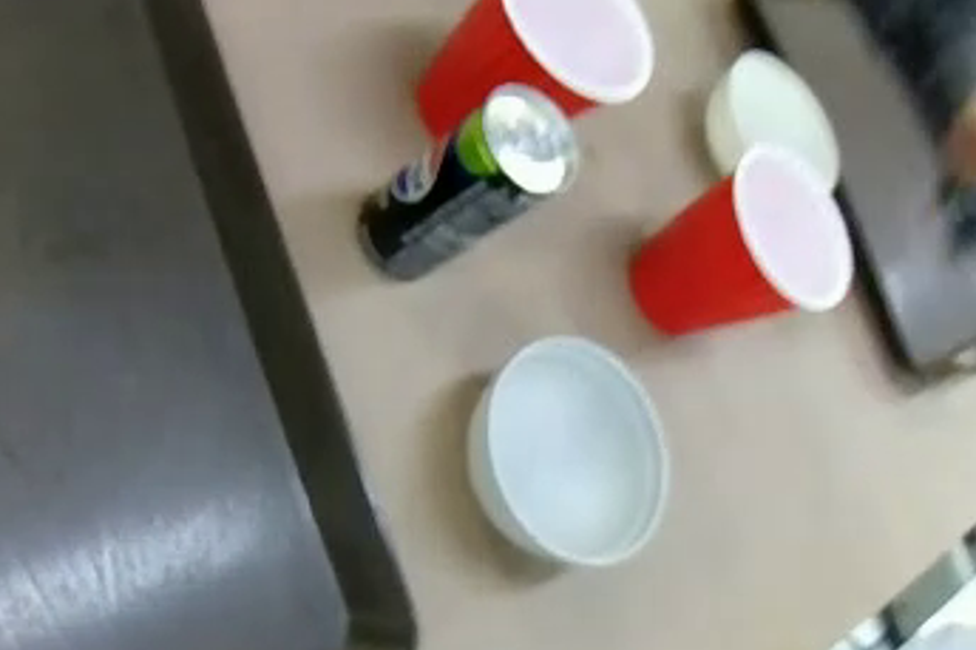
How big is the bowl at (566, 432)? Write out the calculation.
Physical span ≈ 11.1 cm
Edge pixels: (568, 339), (568, 563)
Span in the image = 563 − 339 = 224 px
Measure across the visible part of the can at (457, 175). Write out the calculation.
Physical span ≈ 4.7 cm
Edge pixels: (432, 147), (501, 226)
Span in the image = √((501 − 432)² + (226 − 147)²) = 105 px
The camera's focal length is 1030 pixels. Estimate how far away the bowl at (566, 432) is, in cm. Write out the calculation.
Distance = focal length × physical span ÷ span in the image = 1030 × 11.1 ÷ 224 = 51.0 cm
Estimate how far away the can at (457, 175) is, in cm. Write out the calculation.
Distance = focal length × physical span ÷ span in the image = 1030 × 4.7 ÷ 105 = 46.1 cm
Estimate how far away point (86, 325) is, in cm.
41.8
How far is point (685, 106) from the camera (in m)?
0.701
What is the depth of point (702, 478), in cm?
60.7
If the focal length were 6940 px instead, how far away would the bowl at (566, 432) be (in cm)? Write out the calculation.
Distance = focal length × physical span ÷ span in the image = 6940 × 11.1 ÷ 224 = 343.9 cm
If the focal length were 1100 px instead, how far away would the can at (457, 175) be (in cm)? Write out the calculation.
Distance = focal length × physical span ÷ span in the image = 1100 × 4.7 ÷ 105 = 49.2 cm
